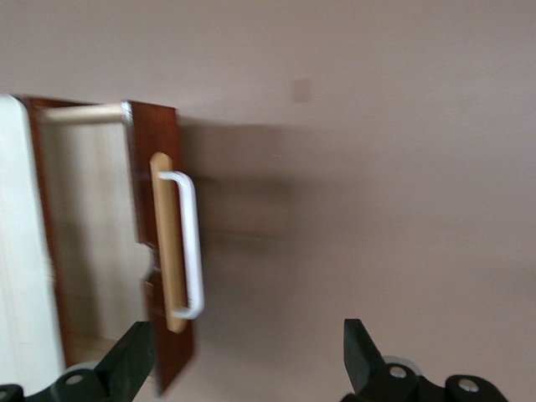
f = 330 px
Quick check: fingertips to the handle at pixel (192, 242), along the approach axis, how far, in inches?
7.5 in

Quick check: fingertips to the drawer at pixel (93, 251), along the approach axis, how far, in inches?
9.7 in

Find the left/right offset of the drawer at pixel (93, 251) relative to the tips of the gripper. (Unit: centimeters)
Left 21.2 cm

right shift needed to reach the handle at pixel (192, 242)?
No

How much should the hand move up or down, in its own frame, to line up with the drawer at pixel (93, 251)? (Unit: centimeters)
Down 4.8 cm

